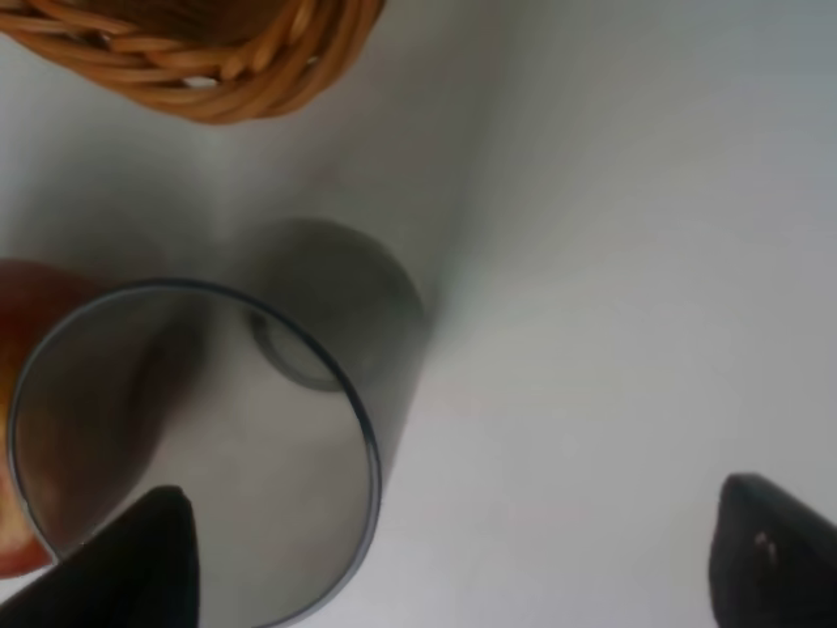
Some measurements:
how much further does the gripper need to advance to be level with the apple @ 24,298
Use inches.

Estimated 2.8 inches.

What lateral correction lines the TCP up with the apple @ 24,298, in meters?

About 0.097 meters to the left, I think.

